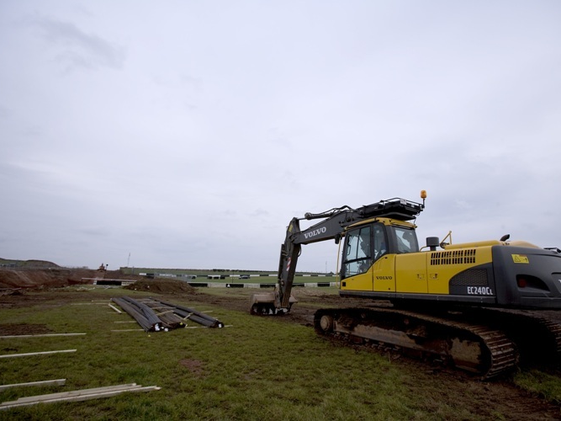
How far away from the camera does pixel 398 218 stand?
855 centimetres

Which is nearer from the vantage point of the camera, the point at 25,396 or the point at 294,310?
the point at 25,396

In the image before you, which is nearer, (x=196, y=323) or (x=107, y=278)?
(x=196, y=323)

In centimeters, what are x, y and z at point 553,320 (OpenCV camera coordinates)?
(1336, 540, 1417)

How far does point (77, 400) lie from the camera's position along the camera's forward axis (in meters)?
4.78

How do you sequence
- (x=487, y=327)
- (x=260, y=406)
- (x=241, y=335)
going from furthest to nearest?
(x=241, y=335) → (x=487, y=327) → (x=260, y=406)

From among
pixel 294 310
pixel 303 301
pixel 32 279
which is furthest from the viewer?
pixel 32 279

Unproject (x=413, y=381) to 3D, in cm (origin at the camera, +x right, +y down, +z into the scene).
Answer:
(264, 341, 586)

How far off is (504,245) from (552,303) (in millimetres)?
1298

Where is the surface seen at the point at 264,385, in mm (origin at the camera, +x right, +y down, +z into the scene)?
(-291, 3312, 5680)

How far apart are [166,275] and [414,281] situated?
51.9 meters

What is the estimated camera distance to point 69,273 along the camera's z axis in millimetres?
42890

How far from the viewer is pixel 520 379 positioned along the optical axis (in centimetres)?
593

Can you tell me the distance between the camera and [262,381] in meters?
5.89

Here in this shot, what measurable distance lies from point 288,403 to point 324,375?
1602 mm

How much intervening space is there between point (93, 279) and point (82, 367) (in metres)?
33.6

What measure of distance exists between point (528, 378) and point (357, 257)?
4.55 meters

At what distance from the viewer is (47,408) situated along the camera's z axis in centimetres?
447

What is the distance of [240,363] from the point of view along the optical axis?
702 centimetres

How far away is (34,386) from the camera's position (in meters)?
5.24

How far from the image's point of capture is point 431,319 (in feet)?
22.0

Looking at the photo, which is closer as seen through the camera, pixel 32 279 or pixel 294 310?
pixel 294 310

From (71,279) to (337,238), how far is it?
36344 mm
